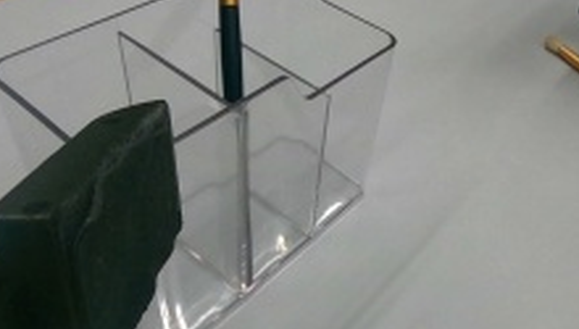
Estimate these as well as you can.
**At what distance from the camera does pixel (27, 225) appear (cm)? A rough figure will do.**
7 centimetres.

**What distance separates pixel (340, 80) from the camera (cm)? A rough figure will do.**
20 centimetres.

**Give me the range from the camera to pixel (506, 135). Use cm. A rough figure will do.**
31 centimetres.

**Report the depth value at pixel (482, 11). Use cm. A rough figure will do.**
42 centimetres.

**Need depth of pixel (14, 277) from the camera. Use cm. A rough figure will do.**
7 centimetres.

**Estimate depth: pixel (246, 56). Use cm. A rough figure will do.**
22 centimetres.

